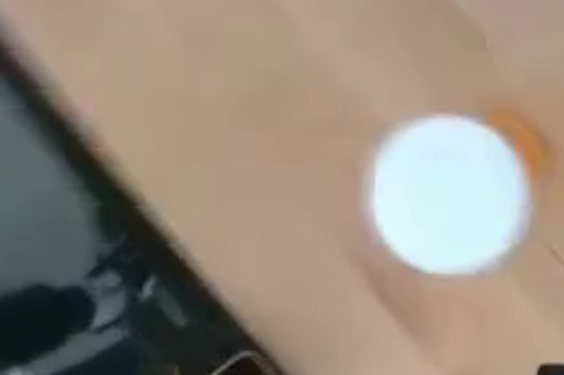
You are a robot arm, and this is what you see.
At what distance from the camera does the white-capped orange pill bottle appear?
around 8.4 inches
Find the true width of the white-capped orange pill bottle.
around 1.8 inches
